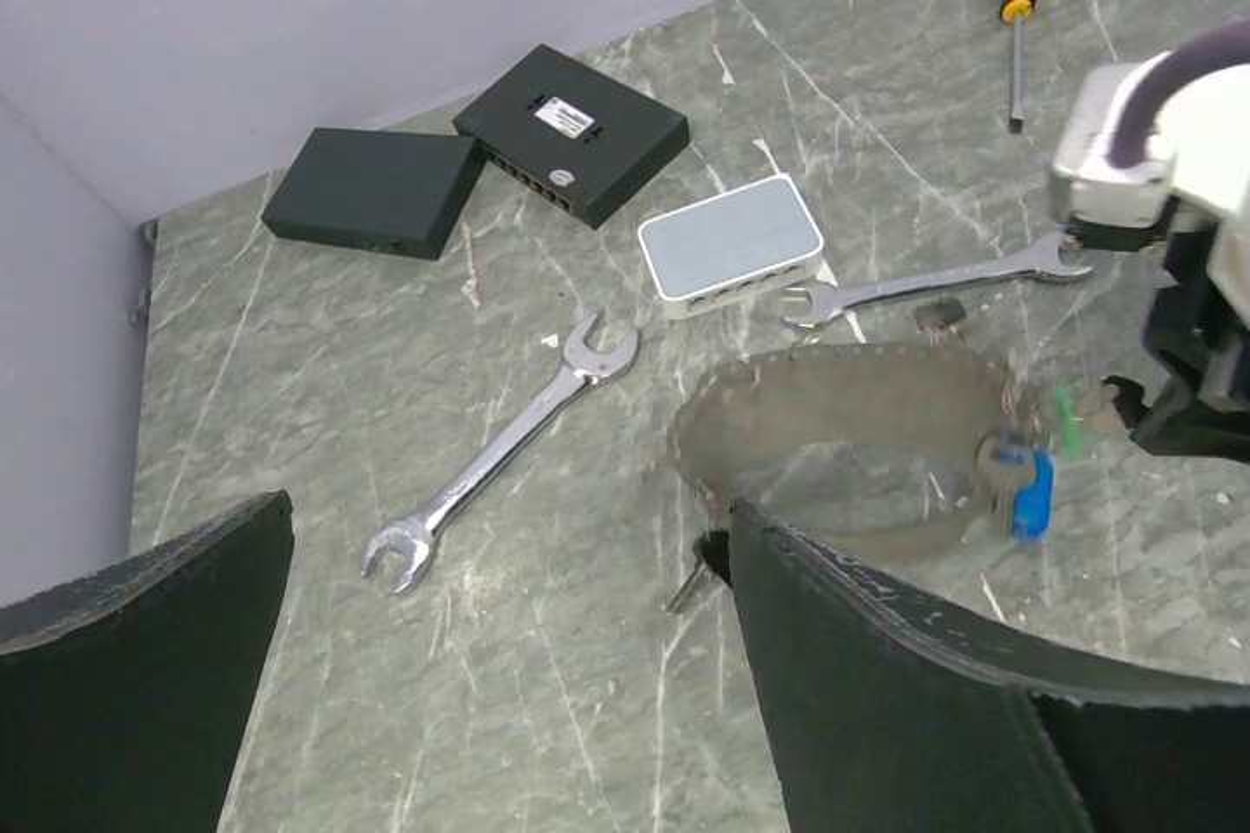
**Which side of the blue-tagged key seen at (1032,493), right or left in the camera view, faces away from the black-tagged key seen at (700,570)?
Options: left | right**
right

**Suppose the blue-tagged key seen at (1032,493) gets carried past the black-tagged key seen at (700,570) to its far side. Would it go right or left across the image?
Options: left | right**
left

